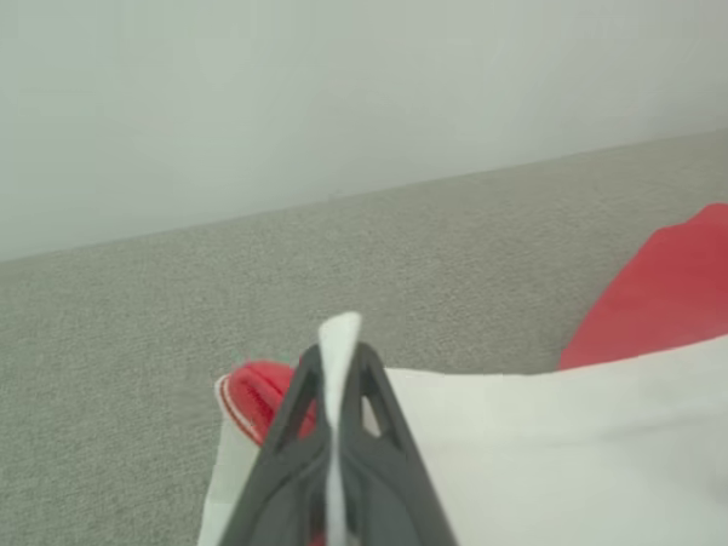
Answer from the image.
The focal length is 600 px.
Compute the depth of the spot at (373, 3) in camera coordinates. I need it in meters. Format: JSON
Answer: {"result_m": 0.493}
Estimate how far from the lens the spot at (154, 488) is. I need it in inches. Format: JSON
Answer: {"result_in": 7.7}
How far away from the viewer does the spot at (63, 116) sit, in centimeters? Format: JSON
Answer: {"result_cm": 44.8}
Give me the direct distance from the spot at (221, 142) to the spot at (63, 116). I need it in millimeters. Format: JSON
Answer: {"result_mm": 124}
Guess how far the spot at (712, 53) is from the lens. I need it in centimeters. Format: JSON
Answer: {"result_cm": 64.9}
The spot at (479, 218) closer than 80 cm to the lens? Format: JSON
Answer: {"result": true}
